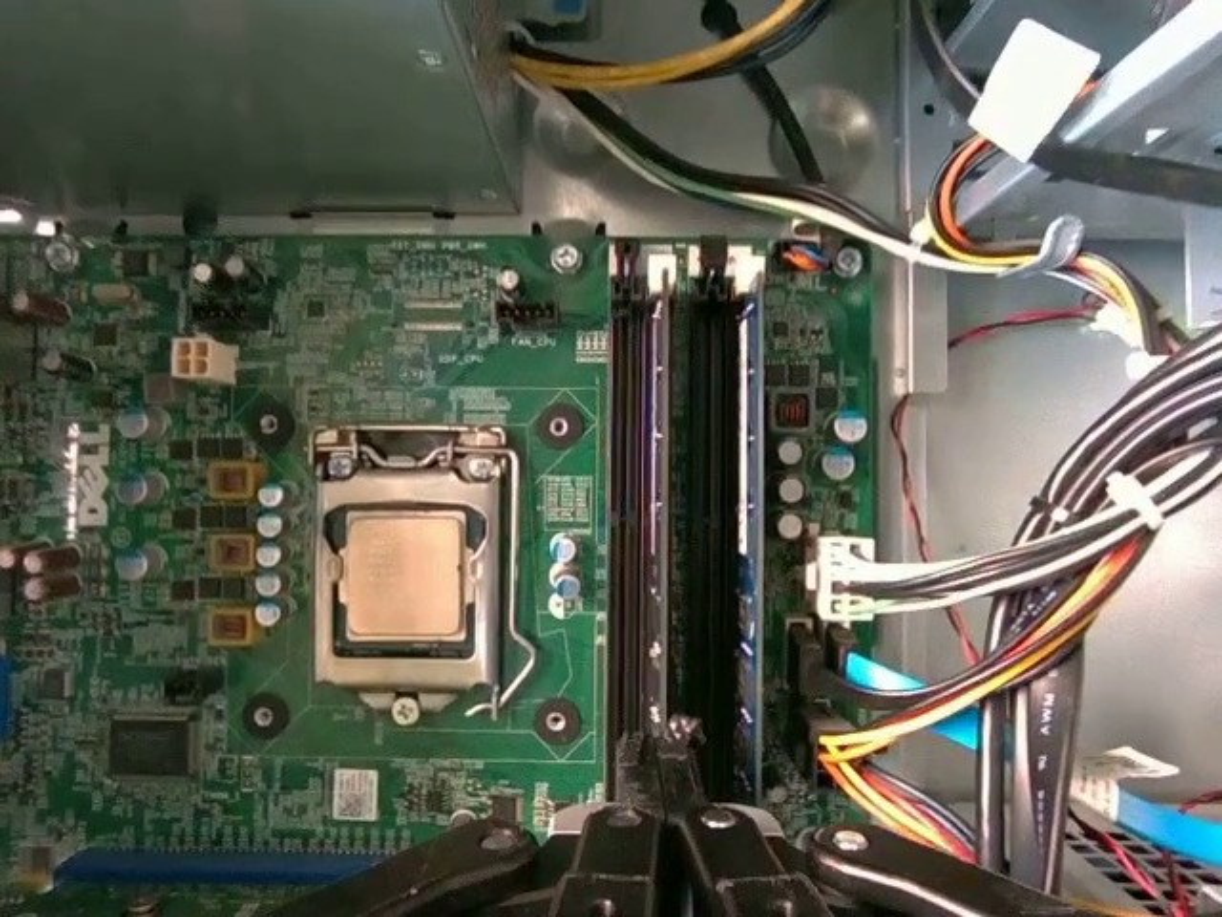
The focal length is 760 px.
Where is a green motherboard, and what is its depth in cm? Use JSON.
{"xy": [170, 631], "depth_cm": 19.5}
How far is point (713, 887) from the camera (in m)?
0.09
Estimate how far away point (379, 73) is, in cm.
13.5
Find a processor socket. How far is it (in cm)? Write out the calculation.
Pixel: (409, 568)
Edge pixels: (415, 428), (415, 694)
Apparent size = 694 − 428 = 266 px
True size ≈ 6.7 cm
Distance = focal length × true size ÷ apparent size = 760 × 6.7 ÷ 266 = 19.1 cm
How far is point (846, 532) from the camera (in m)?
0.19
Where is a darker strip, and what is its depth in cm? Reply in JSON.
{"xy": [646, 514], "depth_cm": 18.5}
